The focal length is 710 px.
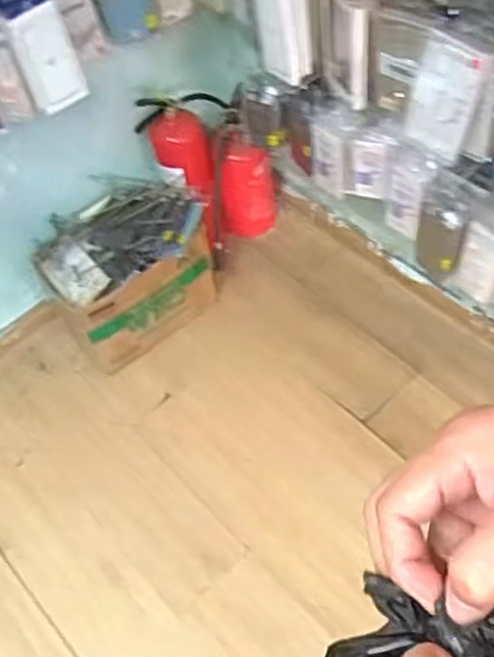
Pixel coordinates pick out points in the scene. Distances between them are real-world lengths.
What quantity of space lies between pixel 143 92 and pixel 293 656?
124.2 cm

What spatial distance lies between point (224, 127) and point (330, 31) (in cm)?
56.3

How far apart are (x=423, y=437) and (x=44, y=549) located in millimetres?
843

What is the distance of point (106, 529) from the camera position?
1486 millimetres

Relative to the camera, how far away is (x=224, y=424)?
1598 mm

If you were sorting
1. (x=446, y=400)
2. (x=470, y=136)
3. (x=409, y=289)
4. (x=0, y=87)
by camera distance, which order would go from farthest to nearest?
(x=409, y=289)
(x=446, y=400)
(x=0, y=87)
(x=470, y=136)

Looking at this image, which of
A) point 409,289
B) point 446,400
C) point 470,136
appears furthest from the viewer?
point 409,289

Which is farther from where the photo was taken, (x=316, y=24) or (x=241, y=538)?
(x=241, y=538)

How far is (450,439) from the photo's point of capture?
0.986 feet

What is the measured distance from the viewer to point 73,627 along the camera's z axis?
4.445 feet

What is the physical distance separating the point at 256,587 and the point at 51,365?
75.9 centimetres

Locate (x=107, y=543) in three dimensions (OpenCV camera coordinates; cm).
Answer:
(-28.8, 44.7, 146.7)

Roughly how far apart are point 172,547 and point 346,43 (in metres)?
1.03

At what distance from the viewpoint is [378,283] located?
1780 mm

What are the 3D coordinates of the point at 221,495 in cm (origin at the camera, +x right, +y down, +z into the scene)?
(-5.4, 35.9, 150.9)

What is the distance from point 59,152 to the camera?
159.7 centimetres

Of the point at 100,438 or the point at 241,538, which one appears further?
the point at 100,438

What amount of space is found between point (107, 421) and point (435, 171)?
0.92 m

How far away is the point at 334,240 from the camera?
1869 millimetres

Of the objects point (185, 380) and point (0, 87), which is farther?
point (185, 380)

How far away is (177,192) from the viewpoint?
171.7 centimetres

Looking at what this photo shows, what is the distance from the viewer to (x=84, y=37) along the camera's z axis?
143.8 cm

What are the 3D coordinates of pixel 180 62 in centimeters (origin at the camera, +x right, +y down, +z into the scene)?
(-15.9, -64.5, 175.9)
